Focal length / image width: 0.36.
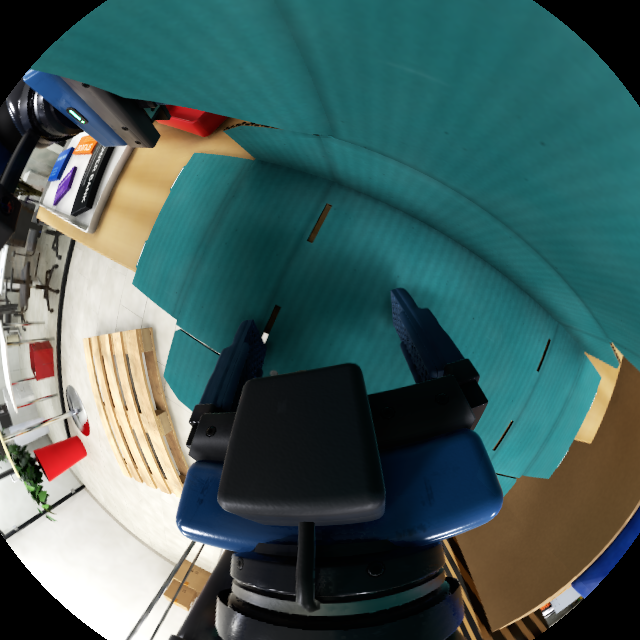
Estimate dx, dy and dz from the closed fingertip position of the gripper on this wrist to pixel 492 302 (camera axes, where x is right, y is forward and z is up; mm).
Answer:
(136, -8, 15)

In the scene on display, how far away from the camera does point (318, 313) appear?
0.542ft

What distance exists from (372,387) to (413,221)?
12.9 centimetres

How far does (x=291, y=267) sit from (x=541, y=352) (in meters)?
0.240

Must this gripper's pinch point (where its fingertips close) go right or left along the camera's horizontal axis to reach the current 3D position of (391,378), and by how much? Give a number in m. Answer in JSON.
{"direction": "right", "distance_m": 0.050}

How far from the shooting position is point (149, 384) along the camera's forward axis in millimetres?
1192

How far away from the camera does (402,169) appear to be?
0.298 feet

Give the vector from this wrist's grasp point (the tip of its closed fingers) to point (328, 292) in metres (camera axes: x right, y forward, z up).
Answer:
(0.003, 0.006, 0.020)

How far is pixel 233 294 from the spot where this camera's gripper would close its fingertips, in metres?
0.075

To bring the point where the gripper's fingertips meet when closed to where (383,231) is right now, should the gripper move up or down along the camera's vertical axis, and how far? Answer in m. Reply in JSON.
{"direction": "up", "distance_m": 0.066}

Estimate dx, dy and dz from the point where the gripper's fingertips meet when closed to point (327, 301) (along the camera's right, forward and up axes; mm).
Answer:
(2, 6, 14)

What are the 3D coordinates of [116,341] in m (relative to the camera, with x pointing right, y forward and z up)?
(-1.272, 1.050, -0.134)

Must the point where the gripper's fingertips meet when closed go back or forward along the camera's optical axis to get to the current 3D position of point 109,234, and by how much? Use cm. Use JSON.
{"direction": "forward", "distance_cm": 3.3}

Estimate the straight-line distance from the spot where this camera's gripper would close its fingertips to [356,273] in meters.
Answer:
0.041

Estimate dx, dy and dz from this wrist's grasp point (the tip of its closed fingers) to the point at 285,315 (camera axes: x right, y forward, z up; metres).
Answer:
(-0.028, 0.010, 0.004)

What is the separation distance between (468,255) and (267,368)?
180 millimetres

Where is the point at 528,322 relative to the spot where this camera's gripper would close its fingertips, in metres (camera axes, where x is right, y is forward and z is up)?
(0.181, -0.012, -0.001)

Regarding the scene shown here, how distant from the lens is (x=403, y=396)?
0.067 meters

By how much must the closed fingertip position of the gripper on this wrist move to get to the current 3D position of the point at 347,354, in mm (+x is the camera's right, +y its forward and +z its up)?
(17, 6, -24)

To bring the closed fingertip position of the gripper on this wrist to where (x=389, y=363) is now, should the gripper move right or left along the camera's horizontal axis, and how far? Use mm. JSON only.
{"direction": "right", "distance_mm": 48}
